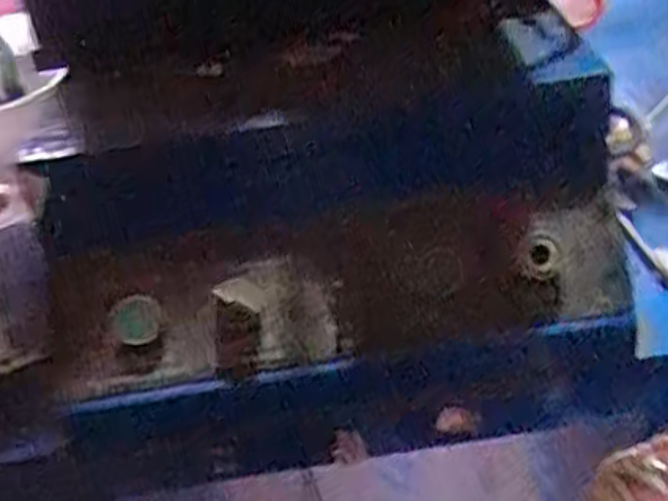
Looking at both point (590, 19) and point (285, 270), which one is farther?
point (590, 19)

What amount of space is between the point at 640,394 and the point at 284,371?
0.723 feet

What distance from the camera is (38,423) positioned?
0.56m

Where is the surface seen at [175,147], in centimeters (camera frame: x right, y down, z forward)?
(-8.7, -5.7, 50.8)

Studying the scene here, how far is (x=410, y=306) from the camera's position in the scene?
53.6cm

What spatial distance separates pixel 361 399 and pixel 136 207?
17.9 cm

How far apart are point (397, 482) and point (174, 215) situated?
1.780ft

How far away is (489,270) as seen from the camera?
1.760 feet

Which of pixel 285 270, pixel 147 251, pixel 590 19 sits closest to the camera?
pixel 285 270

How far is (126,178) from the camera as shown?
21.46 inches

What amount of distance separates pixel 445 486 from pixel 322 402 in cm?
51.3

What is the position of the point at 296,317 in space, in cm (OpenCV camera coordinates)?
(-2.1, 3.9, 52.8)

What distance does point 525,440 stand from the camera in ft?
3.29

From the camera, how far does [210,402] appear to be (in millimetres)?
545

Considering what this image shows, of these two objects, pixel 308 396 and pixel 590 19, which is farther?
pixel 590 19

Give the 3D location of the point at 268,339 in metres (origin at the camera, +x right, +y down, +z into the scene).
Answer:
(-0.038, 0.052, 0.533)

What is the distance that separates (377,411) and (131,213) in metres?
0.19

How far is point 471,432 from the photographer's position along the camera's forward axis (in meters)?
0.56

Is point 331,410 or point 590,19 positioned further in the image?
point 590,19

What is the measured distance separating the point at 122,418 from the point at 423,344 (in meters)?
0.18

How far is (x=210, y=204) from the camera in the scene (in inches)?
21.37

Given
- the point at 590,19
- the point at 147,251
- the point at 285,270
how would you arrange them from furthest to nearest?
1. the point at 590,19
2. the point at 147,251
3. the point at 285,270

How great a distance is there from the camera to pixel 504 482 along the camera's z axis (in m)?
1.01
